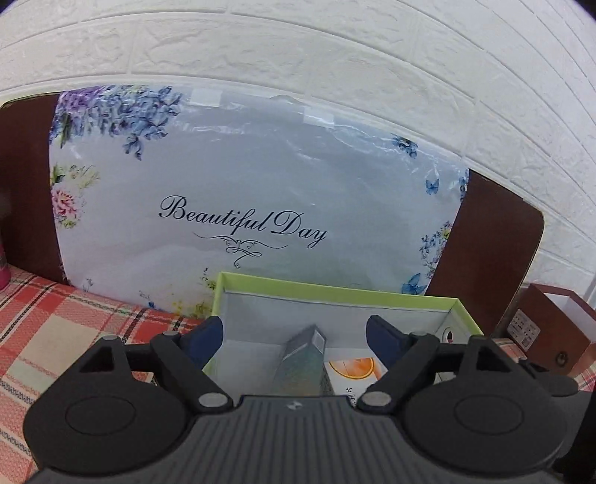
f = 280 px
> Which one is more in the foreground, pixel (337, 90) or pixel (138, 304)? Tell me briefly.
Between pixel (337, 90) and pixel (138, 304), the one closer to the camera is pixel (337, 90).
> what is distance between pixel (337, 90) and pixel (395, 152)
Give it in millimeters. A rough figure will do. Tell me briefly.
The distance from pixel (337, 90) to pixel (395, 152) is 87 millimeters.
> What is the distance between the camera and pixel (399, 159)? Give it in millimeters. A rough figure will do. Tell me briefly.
In this image, the depth of pixel (399, 159) is roughly 257 millimeters.
